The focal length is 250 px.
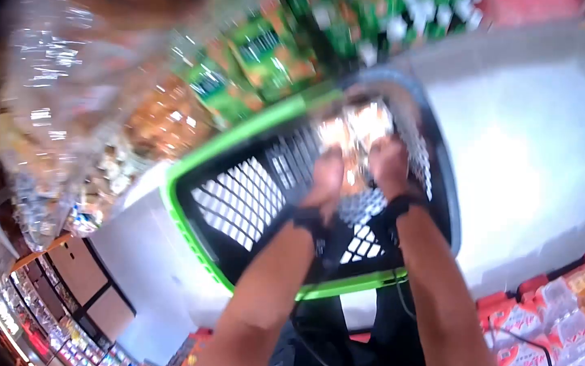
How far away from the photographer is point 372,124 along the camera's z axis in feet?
2.42

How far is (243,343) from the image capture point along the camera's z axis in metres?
0.21

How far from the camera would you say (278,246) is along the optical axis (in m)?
0.31

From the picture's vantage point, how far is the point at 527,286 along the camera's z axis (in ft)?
2.55

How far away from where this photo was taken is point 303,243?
12.49 inches

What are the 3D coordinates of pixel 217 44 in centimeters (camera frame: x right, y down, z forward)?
(-11.2, -19.8, 30.8)

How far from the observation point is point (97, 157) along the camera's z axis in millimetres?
568

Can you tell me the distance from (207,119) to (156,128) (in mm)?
149

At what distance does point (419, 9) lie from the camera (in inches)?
9.08

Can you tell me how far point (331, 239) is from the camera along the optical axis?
348 mm

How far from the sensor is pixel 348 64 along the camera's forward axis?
30.1cm

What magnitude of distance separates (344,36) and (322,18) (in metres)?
0.04

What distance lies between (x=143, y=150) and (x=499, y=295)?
1607mm

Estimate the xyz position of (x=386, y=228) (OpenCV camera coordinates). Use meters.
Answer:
(0.136, 0.066, 0.341)

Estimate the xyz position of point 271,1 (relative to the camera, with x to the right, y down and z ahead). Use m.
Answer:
(-0.034, -0.234, 0.259)
